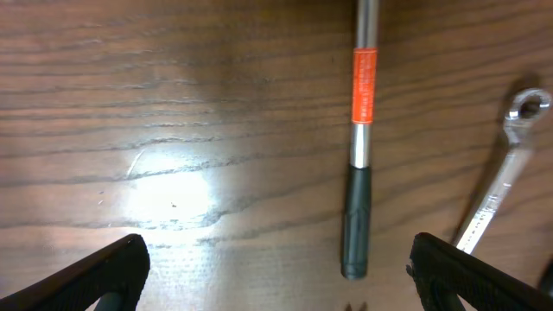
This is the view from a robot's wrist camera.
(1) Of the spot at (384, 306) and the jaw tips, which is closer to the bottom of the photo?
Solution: the spot at (384, 306)
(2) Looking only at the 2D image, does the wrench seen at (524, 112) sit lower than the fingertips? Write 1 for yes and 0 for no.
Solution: 0
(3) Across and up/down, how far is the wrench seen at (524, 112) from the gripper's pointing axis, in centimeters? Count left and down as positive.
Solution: -13.4, -3.0
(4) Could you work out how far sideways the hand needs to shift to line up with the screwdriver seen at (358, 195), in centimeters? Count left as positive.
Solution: -4.6
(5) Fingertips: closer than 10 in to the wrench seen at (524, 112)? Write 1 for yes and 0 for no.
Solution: 1
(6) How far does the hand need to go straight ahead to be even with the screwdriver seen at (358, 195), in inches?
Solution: 2.3
